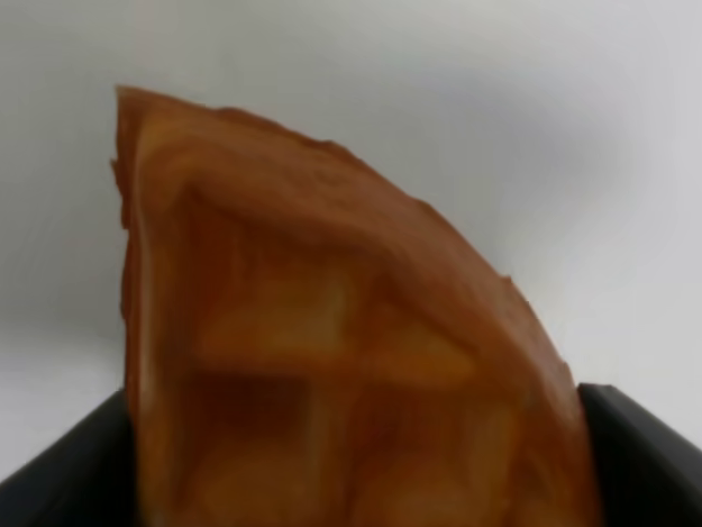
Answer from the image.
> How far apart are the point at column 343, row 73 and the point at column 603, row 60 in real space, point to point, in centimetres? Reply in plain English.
Going straight from the point at column 343, row 73 to the point at column 603, row 60 covers 5.2 cm.
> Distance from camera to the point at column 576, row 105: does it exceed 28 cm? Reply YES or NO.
NO.
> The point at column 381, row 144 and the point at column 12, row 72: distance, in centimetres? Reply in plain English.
Between the point at column 381, row 144 and the point at column 12, row 72, the distance is 6.9 cm.
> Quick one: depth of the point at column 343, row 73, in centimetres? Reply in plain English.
The image puts the point at column 343, row 73 at a depth of 13.1 cm.
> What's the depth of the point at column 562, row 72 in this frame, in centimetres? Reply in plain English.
Relative to the camera, the point at column 562, row 72 sits at a depth of 13.6 cm.
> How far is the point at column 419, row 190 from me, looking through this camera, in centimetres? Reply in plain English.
Relative to the camera, the point at column 419, row 190 sits at a depth of 13.7 cm.
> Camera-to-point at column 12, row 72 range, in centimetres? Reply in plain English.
From where the picture was taken, the point at column 12, row 72 is about 12.5 cm away.
